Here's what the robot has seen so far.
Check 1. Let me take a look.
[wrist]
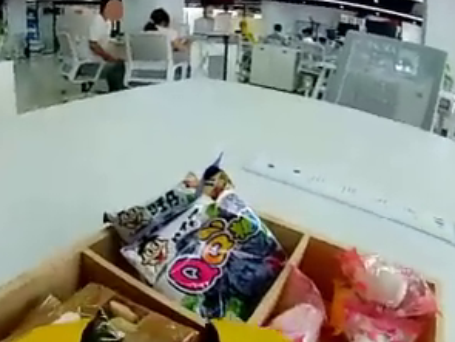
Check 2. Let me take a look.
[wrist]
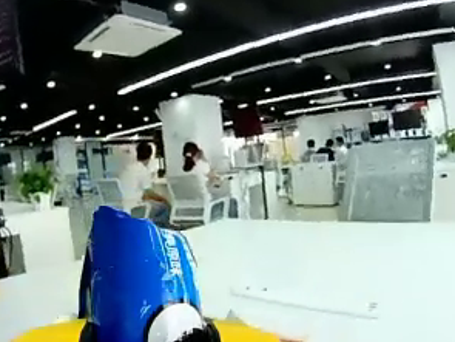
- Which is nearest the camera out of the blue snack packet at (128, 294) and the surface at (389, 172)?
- The blue snack packet at (128, 294)
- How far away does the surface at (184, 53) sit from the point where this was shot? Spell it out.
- Four hundred seventy-two centimetres
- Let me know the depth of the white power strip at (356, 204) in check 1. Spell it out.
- Thirty-five centimetres
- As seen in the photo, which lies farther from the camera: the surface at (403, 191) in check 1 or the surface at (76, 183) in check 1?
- The surface at (403, 191) in check 1
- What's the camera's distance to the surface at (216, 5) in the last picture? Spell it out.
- Three hundred fifty-five centimetres
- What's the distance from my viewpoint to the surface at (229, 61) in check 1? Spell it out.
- Three hundred seventy centimetres
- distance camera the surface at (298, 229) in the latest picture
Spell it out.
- Ninety-eight centimetres
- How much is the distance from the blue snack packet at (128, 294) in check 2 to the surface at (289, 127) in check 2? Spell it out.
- Six hundred nine centimetres
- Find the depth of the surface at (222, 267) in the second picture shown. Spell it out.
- Seventy centimetres
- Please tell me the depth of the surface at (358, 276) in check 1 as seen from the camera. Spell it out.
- Sixteen centimetres
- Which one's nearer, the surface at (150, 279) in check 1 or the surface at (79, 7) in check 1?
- The surface at (150, 279) in check 1
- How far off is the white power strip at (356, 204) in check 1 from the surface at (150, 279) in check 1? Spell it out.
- Twenty-seven centimetres
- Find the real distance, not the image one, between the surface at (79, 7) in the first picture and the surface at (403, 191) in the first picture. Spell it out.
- Five hundred sixty-five centimetres
